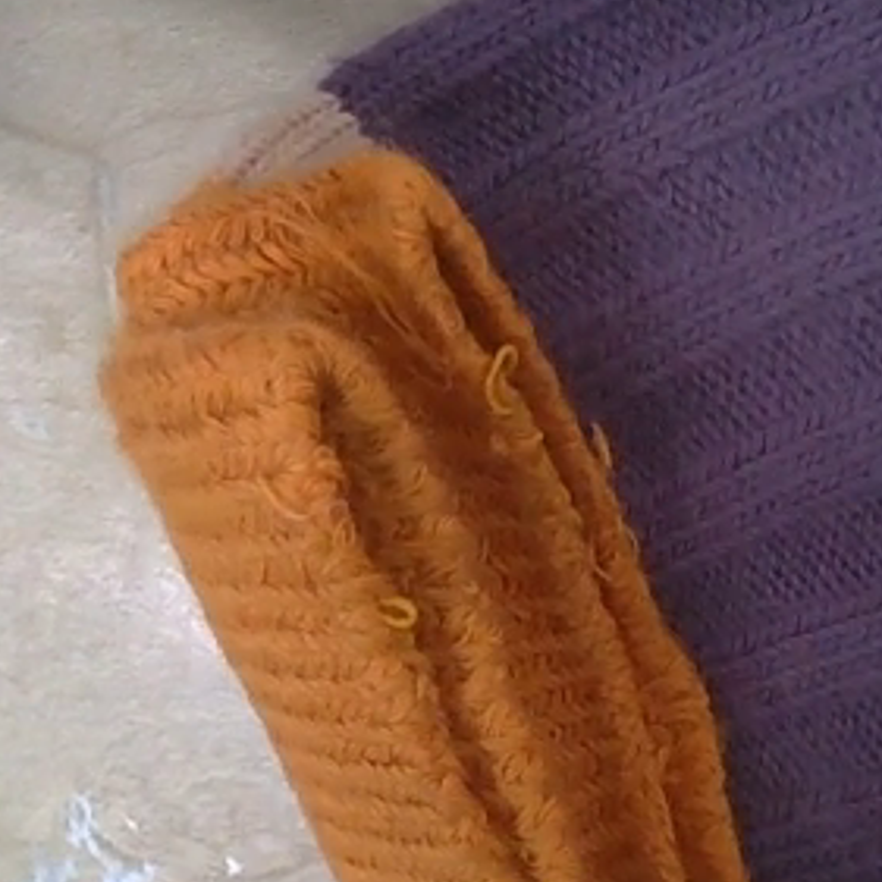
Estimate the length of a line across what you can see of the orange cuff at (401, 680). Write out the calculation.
Real span ≈ 3.0 cm
Edges: (270, 737), (642, 577)
Span in pixels = √((642 − 270)² + (737 − 577)²) = 405 px
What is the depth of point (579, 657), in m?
0.09
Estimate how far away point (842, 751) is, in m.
0.09
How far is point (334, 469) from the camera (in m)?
0.08
